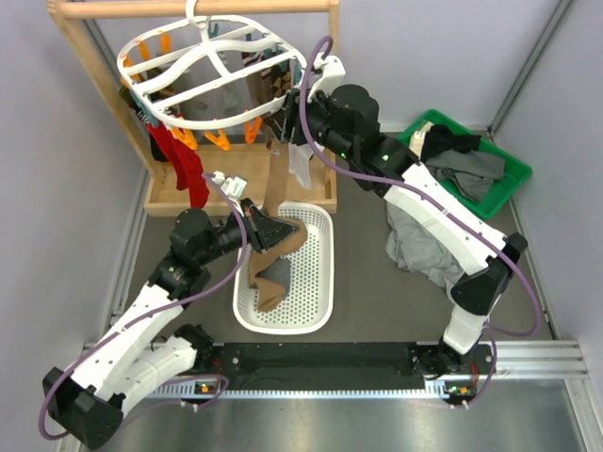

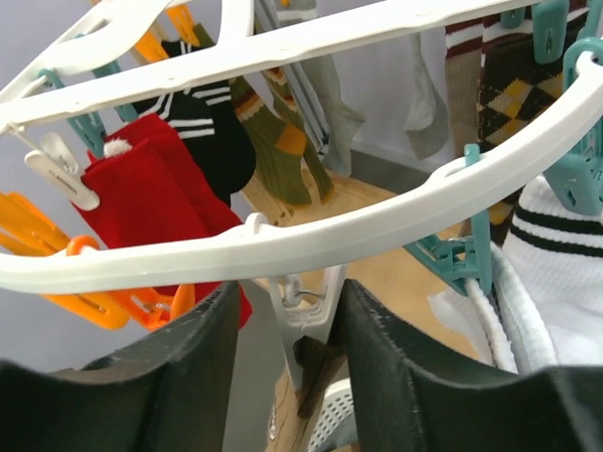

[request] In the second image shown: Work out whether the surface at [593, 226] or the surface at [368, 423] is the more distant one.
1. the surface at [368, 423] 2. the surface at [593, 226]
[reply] 2. the surface at [593, 226]
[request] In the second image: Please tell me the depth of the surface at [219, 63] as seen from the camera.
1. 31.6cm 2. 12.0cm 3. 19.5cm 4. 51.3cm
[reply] 3. 19.5cm
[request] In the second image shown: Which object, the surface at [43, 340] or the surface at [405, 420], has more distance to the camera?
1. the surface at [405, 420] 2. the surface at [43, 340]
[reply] 2. the surface at [43, 340]
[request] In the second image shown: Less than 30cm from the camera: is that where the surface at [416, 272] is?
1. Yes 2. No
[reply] 2. No
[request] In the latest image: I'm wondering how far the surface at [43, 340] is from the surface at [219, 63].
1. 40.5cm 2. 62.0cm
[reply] 2. 62.0cm
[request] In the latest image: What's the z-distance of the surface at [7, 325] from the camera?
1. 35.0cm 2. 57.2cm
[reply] 2. 57.2cm
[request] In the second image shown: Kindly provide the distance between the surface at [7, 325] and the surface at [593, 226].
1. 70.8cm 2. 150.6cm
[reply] 1. 70.8cm
